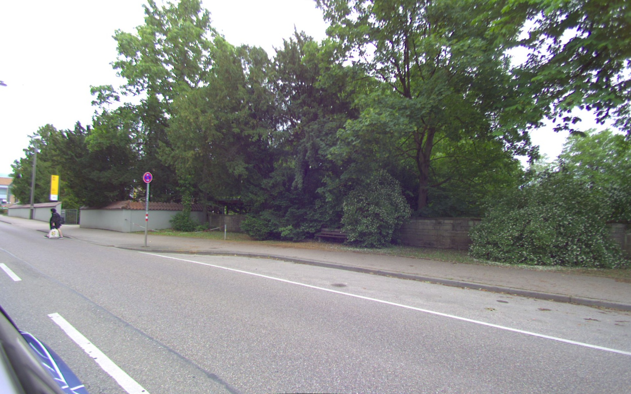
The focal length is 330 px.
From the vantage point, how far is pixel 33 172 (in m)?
40.1

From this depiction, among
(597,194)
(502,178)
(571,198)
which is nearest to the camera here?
(571,198)

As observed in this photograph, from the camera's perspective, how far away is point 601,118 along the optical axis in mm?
10199

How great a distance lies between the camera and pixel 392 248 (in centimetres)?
1297

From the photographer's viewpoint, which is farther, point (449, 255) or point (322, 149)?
point (322, 149)

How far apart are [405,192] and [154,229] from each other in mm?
16749

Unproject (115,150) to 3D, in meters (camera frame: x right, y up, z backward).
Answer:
(-13.55, 3.06, -22.73)

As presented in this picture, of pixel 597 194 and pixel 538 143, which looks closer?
pixel 597 194

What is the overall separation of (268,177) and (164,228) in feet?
33.3

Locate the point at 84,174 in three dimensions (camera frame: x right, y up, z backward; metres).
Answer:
(-15.07, 1.40, -21.84)

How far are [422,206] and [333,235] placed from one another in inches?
170

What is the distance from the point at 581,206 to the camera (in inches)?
382

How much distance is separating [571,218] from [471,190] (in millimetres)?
7269

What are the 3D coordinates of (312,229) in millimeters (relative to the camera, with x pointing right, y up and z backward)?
(108, -1590, -15886)

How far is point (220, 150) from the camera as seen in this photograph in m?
16.1

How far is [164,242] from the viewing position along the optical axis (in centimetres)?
1517

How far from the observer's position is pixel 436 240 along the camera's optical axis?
13943mm

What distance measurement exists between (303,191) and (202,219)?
1186cm

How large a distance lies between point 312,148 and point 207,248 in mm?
5623

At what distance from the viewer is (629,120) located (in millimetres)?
12843

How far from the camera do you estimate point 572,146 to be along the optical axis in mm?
47272

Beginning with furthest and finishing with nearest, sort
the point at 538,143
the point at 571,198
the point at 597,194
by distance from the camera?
the point at 538,143
the point at 597,194
the point at 571,198

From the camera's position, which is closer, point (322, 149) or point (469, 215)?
point (322, 149)
